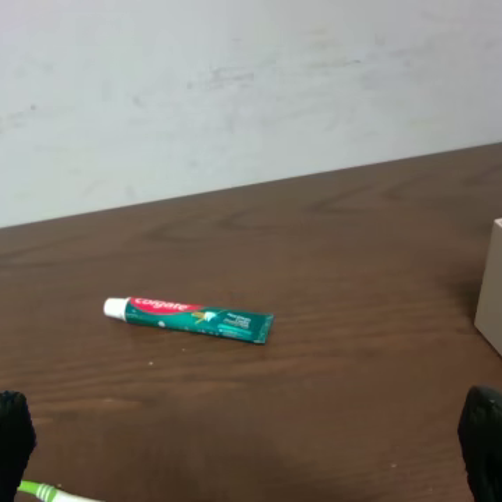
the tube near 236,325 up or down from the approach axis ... Down.
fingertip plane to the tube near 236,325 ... 230 mm.
